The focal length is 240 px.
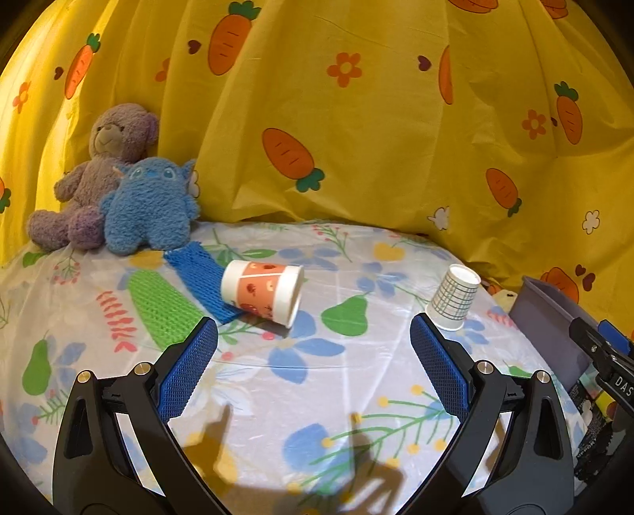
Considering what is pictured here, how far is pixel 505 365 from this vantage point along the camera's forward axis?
22.4 centimetres

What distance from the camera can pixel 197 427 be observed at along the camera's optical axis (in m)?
0.139

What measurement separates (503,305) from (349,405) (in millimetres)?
466

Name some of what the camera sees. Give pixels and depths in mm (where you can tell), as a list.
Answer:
- blue foam net (200, 279)
- green foam net (161, 307)
- orange-patterned paper cup (262, 291): 235 mm

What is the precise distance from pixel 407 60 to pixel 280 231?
0.414 metres

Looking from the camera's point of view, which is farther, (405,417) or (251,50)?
(251,50)

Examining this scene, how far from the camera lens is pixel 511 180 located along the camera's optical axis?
460mm

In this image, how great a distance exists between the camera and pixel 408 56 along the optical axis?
0.298 metres

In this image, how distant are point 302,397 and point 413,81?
0.494m

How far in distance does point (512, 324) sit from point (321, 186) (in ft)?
1.566

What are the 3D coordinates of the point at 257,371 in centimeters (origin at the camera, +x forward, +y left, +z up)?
(20.5, 5.3, -11.3)

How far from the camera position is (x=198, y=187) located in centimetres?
41.2

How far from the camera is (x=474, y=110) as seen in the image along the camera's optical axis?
16.44 inches

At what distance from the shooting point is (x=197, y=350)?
88mm

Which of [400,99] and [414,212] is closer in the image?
[400,99]

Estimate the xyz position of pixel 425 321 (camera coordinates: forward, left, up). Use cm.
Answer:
(9.9, -5.1, -3.2)

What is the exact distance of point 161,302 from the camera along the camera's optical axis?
0.728 feet

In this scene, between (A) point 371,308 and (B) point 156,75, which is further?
(B) point 156,75
